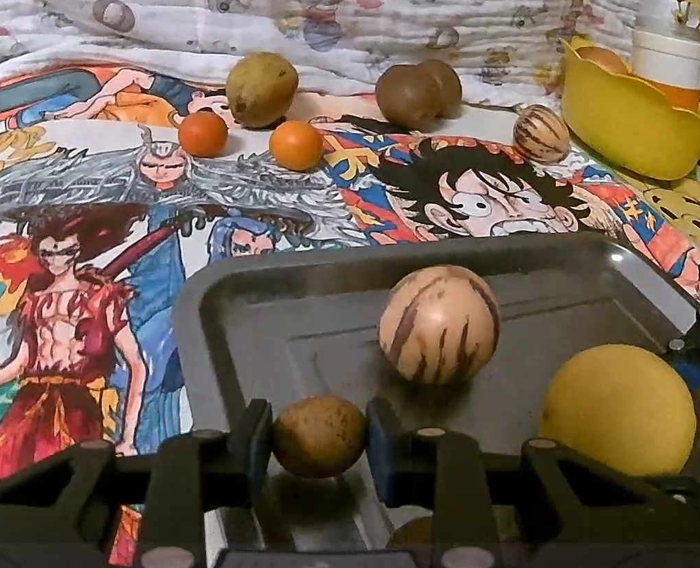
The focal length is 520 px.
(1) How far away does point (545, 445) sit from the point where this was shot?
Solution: Approximately 10.0cm.
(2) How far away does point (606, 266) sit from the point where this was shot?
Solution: Approximately 32.3cm.
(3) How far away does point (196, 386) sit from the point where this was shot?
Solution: Approximately 17.2cm.
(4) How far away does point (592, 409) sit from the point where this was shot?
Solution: Approximately 15.0cm.
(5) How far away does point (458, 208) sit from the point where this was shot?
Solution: Approximately 34.2cm.
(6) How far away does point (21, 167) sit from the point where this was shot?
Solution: Approximately 26.3cm.
